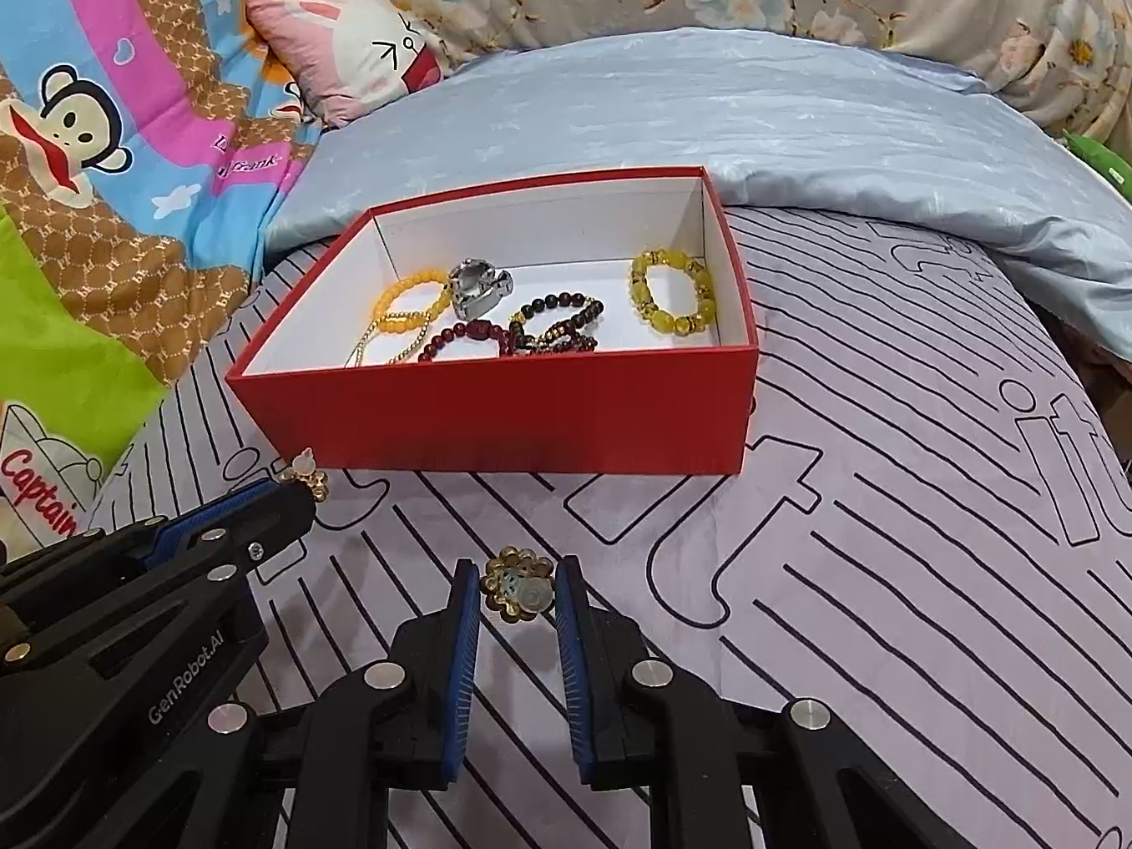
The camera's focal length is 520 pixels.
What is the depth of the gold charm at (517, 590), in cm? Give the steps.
Real size ~ 1.9 cm
Edges: (517, 549), (517, 622)
Size in the image = 622 - 549 = 73 px
Distance from the camera = focal length * real size / size in the image = 520 * 1.9 / 73 = 13.5 cm
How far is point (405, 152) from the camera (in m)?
0.507
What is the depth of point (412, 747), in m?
0.065
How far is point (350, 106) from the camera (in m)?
0.759
